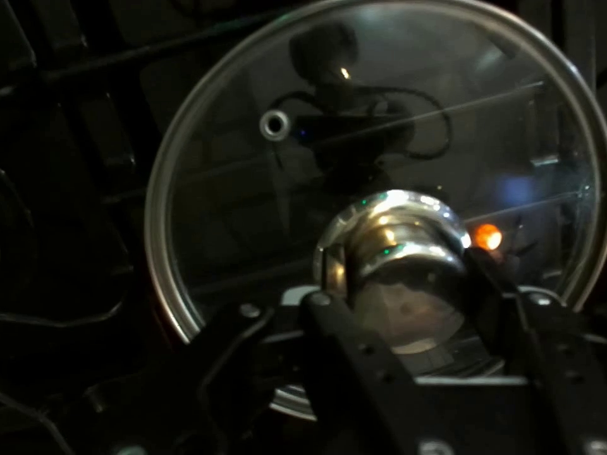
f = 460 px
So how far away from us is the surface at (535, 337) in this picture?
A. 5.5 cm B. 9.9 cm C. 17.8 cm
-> B. 9.9 cm
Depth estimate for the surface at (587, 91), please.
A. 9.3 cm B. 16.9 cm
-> B. 16.9 cm
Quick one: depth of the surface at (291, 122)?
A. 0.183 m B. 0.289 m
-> A. 0.183 m
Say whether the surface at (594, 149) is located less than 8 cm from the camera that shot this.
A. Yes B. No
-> B. No
